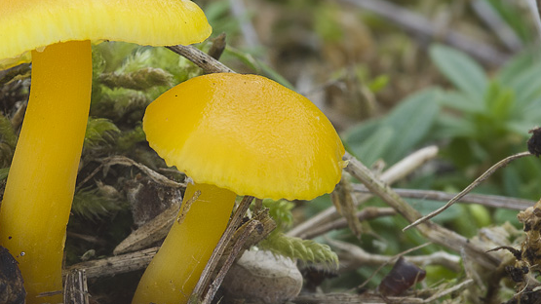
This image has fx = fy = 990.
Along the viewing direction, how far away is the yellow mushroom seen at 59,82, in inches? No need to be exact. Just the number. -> 4
